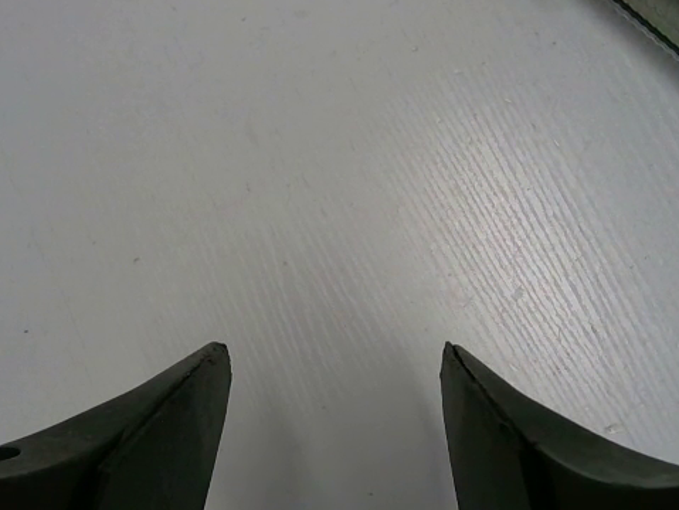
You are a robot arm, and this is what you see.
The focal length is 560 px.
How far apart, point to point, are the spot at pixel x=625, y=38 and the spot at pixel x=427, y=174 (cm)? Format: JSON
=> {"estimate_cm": 9.9}
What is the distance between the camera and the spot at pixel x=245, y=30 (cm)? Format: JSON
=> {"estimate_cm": 26.7}
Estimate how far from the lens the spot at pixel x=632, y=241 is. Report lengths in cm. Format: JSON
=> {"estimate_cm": 22.0}
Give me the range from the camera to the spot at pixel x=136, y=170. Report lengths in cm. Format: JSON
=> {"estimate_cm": 26.8}
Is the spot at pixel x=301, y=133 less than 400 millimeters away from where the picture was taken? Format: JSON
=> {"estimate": true}
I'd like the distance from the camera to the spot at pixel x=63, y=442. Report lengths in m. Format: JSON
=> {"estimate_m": 0.081}
